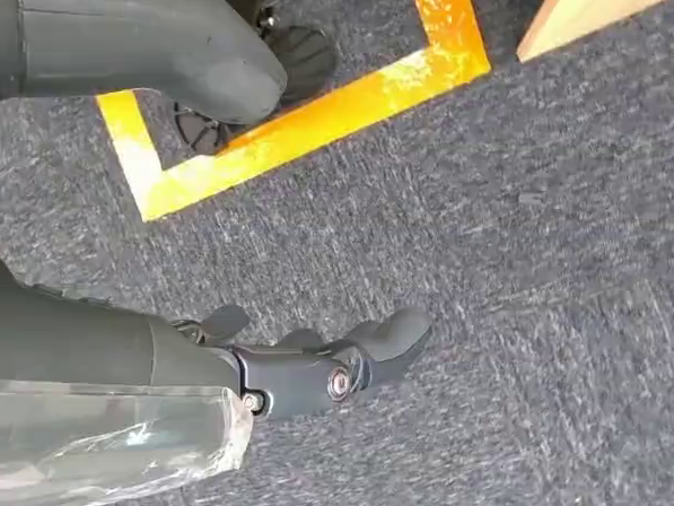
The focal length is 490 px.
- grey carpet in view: Yes
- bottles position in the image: No bottles in this image
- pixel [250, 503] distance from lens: 0.687 m
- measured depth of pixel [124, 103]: 0.660 m
